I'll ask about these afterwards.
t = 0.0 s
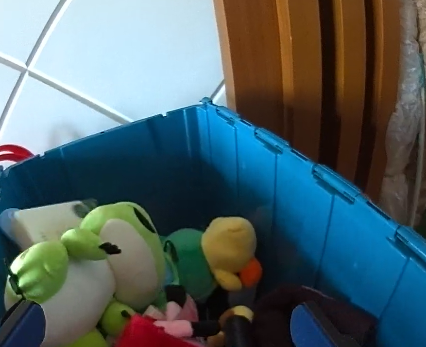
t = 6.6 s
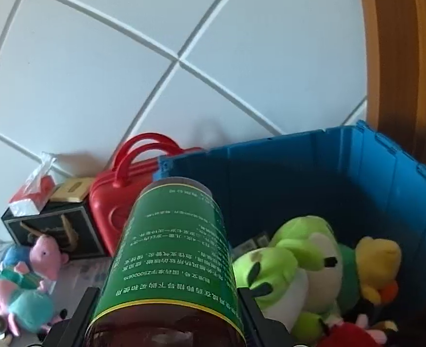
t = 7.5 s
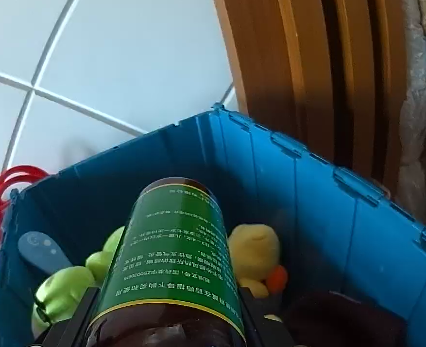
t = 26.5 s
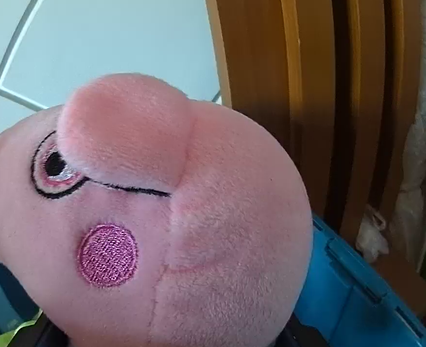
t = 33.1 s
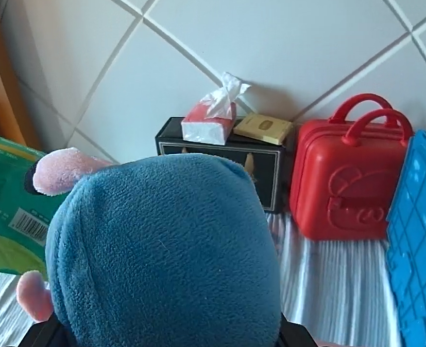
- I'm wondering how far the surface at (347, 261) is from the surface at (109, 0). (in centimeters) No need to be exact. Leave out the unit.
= 79
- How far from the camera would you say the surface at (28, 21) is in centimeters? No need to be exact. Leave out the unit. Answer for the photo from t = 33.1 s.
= 67
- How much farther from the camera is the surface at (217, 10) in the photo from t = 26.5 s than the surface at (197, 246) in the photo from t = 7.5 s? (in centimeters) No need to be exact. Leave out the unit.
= 34
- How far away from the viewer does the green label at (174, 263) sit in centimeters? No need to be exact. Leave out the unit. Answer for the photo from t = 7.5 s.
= 9
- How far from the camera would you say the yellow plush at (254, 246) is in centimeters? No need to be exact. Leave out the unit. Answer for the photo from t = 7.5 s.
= 40
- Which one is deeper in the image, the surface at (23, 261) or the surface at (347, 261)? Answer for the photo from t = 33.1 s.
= surface at (347, 261)
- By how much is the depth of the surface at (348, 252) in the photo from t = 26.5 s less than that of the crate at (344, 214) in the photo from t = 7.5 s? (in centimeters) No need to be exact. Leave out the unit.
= 9
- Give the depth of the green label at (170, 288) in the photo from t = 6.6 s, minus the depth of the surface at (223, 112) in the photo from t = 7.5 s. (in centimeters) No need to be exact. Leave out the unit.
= -42
